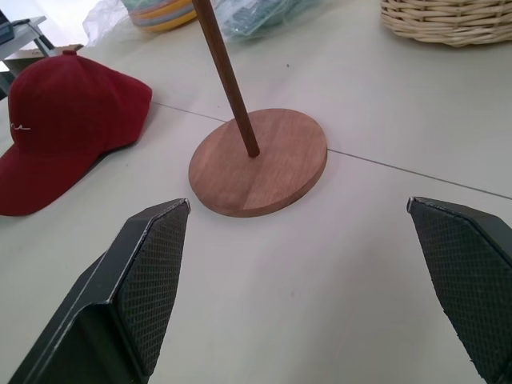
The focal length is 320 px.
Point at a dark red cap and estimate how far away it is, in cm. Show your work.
Position in the image: (77, 110)
Edge pixels: (19, 75), (87, 168)
Span in the image = √((87 − 19)² + (168 − 75)²) = 115 px
Real span ≈ 13.4 cm
Distance = focal length × real span ÷ span in the image = 320 × 13.4 ÷ 115 = 37.3 cm
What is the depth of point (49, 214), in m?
0.355
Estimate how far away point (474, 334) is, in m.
0.072
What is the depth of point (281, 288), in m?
0.207
